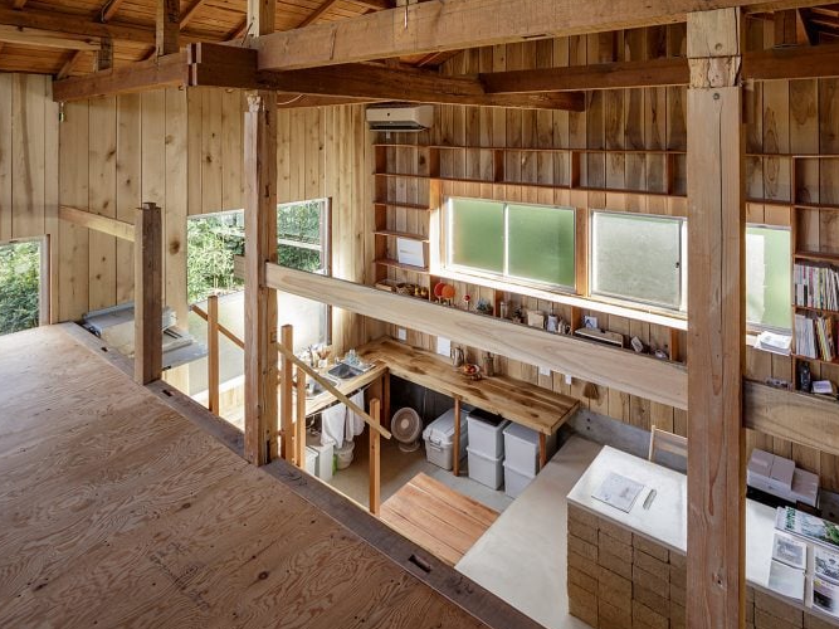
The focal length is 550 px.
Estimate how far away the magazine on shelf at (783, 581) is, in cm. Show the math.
Endpoints: (768, 574), (805, 587)
Real size ≈ 20.5 cm
Size in pixels = √((805 − 768)² + (587 − 574)²) = 39 px
Distance from the camera = focal length × real size ÷ size in pixels = 550 × 20.5 ÷ 39 = 289.1 cm
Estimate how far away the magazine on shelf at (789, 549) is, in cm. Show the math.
Endpoints: (775, 532), (805, 571)
Real size ≈ 26.9 cm
Size in pixels = √((805 − 775)² + (571 − 532)²) = 49 px
Distance from the camera = focal length × real size ÷ size in pixels = 550 × 26.9 ÷ 49 = 301.9 cm
